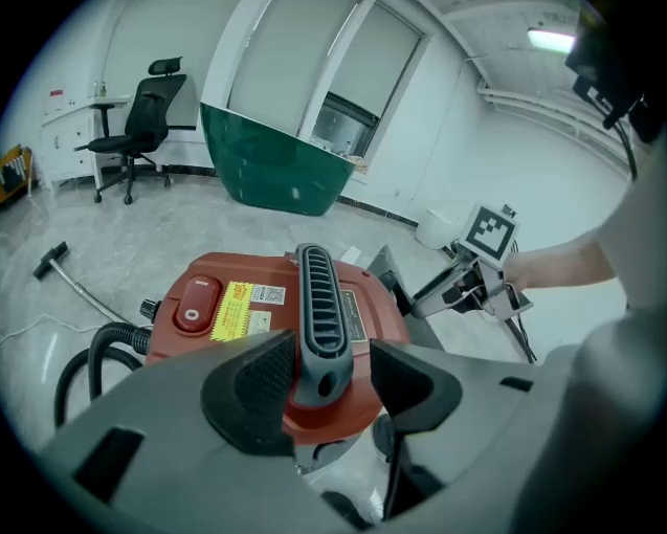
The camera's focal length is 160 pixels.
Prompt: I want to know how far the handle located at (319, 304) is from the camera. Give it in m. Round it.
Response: 0.11 meters

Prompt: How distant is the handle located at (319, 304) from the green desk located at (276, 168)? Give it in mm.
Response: 1091 millimeters

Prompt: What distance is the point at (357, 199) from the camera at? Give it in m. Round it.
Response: 1.95 meters

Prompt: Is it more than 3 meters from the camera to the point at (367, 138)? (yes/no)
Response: no

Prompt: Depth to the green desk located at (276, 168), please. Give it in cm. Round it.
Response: 89 centimeters

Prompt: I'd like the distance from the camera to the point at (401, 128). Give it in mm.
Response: 1412 millimeters

